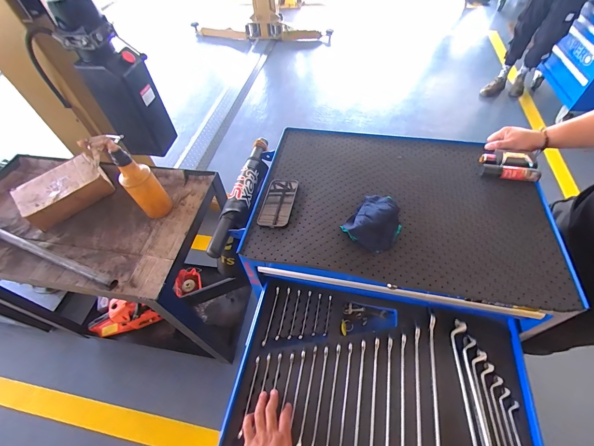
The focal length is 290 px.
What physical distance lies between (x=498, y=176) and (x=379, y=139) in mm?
317

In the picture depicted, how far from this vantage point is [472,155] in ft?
2.566

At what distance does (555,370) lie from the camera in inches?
55.29

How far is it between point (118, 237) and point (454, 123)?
2456mm

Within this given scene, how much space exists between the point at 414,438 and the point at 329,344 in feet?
0.749

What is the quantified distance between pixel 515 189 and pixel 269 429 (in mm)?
765

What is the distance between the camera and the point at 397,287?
1.957 feet

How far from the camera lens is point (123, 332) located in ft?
4.812

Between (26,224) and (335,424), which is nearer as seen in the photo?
(335,424)

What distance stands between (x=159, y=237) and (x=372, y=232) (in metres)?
0.636

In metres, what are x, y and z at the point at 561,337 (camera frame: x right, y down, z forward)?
(0.794, 0.341, 0.865)

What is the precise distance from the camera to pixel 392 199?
70.6 cm

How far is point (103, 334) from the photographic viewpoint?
1480 mm

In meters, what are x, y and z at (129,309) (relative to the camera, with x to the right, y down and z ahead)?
(-0.781, 0.400, 1.346)

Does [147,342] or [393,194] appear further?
[147,342]

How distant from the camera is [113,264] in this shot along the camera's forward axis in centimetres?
83.2

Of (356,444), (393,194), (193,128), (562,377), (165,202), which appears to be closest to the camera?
(356,444)

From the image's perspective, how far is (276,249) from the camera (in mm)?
629

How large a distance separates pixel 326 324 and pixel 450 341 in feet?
0.912

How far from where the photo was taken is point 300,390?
0.612m

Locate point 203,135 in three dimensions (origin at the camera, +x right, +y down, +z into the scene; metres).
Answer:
(-0.801, -0.749, 2.454)

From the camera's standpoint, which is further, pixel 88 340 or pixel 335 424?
pixel 88 340

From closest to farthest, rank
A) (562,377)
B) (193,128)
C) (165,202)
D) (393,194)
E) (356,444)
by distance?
(356,444), (393,194), (165,202), (562,377), (193,128)
